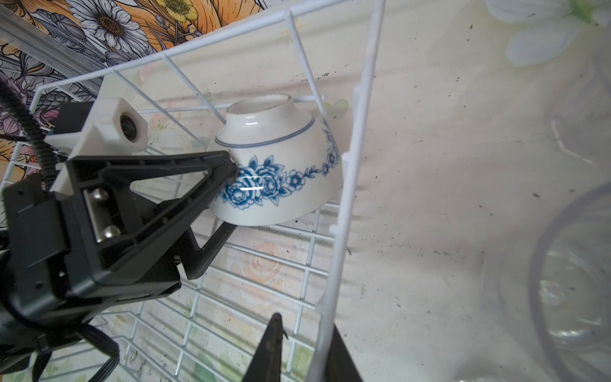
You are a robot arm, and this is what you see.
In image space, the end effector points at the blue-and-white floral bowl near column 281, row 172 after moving up.
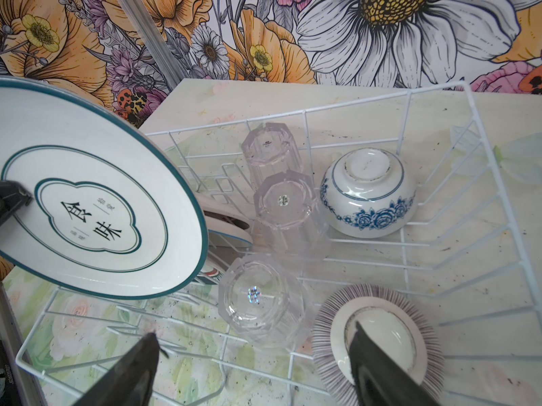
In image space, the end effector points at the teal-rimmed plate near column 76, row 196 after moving up.
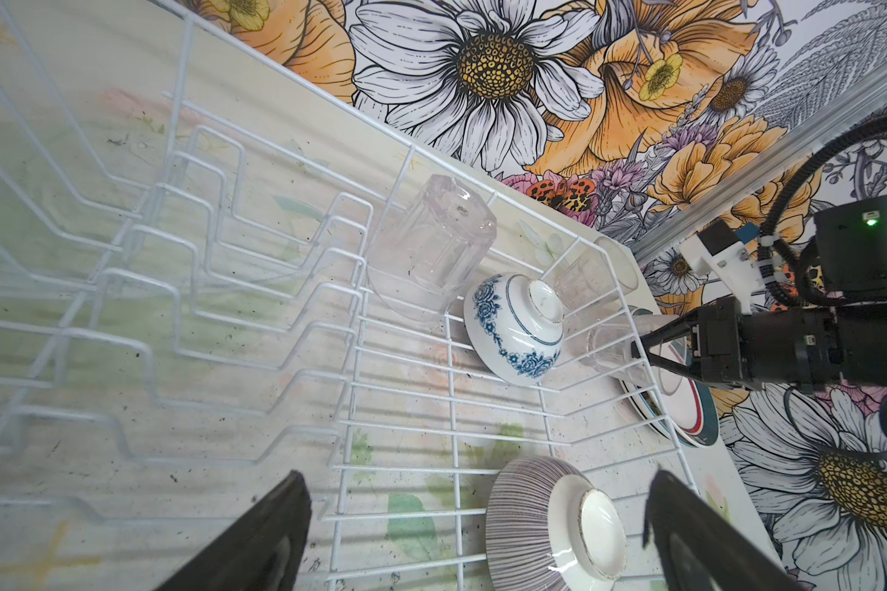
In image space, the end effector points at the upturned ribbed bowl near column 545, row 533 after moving down.
